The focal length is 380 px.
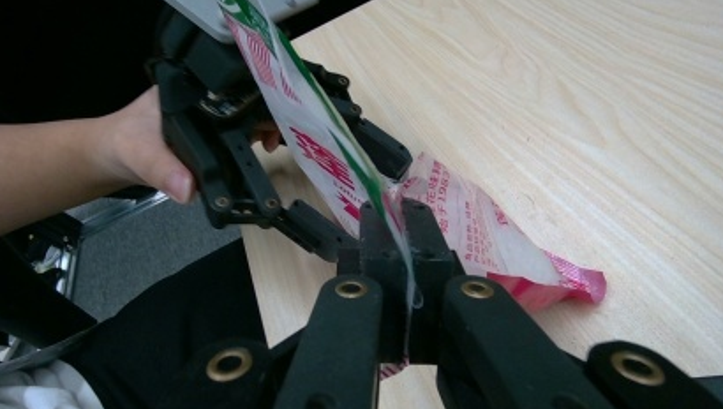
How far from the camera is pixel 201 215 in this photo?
123.1 centimetres

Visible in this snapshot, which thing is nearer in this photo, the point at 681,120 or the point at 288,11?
the point at 288,11

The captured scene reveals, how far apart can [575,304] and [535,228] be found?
0.153 feet

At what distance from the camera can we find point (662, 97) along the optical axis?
0.244m

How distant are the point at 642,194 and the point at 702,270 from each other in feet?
0.156

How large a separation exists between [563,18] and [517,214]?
0.642 feet

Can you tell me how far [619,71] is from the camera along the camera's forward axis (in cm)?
26.6

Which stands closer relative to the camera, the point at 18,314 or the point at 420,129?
the point at 420,129

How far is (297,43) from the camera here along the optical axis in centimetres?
41.6

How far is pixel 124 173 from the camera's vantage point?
9.38 inches

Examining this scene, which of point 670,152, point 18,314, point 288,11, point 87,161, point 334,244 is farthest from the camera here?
point 18,314

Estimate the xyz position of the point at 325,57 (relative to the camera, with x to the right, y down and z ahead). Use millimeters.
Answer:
(-36, -148, 383)

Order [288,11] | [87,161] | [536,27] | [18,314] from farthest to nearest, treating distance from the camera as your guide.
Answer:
[18,314] > [536,27] > [87,161] > [288,11]

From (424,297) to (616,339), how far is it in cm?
15.1

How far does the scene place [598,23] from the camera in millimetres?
299

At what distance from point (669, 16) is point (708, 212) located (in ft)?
0.568

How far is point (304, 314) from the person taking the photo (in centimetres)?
23.0

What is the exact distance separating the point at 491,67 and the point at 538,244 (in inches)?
6.31

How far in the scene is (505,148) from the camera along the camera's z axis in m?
0.256

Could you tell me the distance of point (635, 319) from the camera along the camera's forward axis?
0.179 m

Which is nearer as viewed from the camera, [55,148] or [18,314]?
[55,148]

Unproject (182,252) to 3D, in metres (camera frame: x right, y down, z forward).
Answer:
(-0.548, 0.148, 1.165)

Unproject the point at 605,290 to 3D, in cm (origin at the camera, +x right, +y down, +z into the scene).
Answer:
(12.1, 4.2, 18.9)
